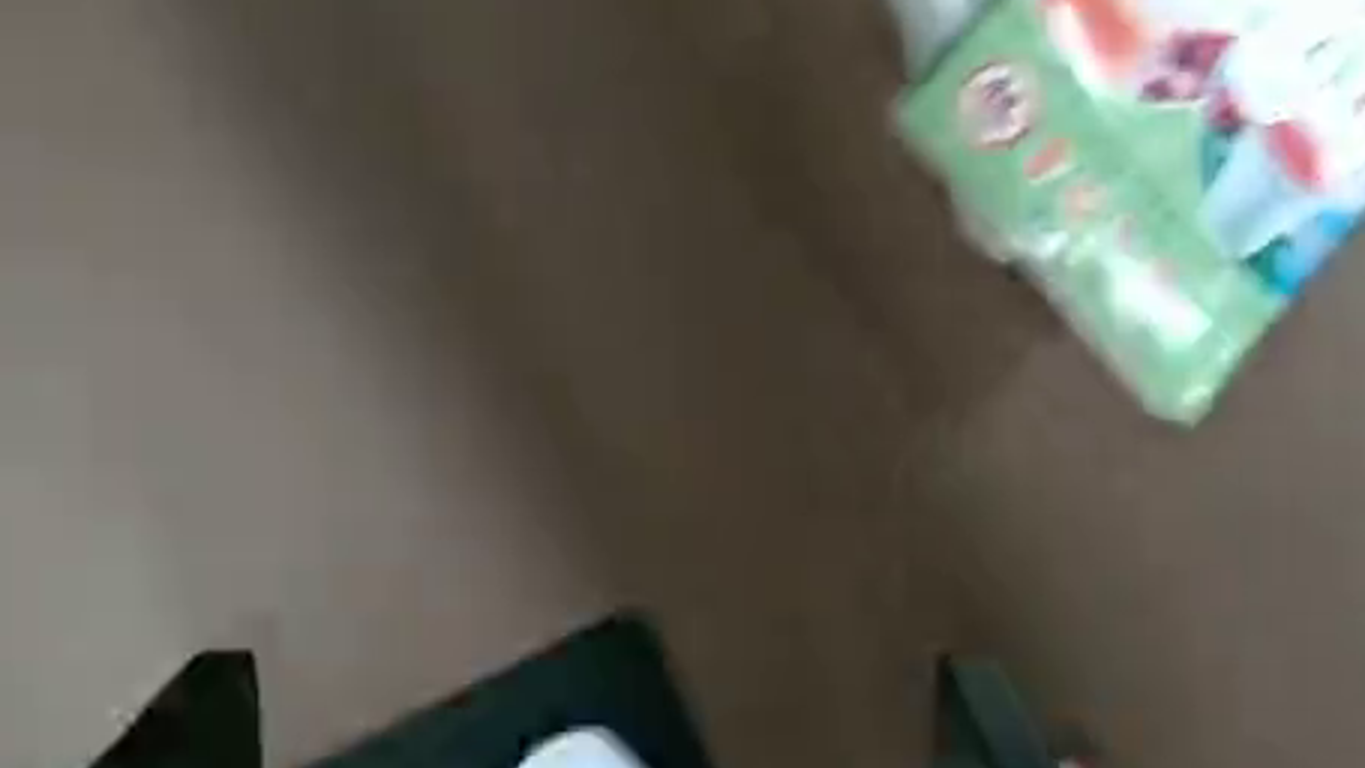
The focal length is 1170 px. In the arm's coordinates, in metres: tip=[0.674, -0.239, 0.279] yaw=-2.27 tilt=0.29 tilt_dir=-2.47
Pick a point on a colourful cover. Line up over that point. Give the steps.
Colourful cover: pixel (1180, 109)
Going straight down, the gripper lands at: (437, 297)
Gap right in the image ~ 0.269 m
Gap up in the image ~ 0.065 m
Image right, in the arm's axes = (cos(yaw), sin(yaw)) = (cos(-2.27), sin(-2.27)) = (-0.644, -0.765)
Image up, in the arm's axes = (-sin(yaw), cos(yaw)) = (0.765, -0.644)
Move = gap right * image right + gap up * image up = 0.269 * (-0.644, -0.765) + 0.065 * (0.765, -0.644) = (-0.124, -0.248) m
Goal = tip + move = (0.674, -0.239) + (-0.124, -0.248) = (0.550, -0.487) m
Distance to move = sqrt((-0.124)**2 + (-0.248)**2) = 0.277 m
Lined up before the move (within 0.02 m)? 0.277 >= 0.02, so no
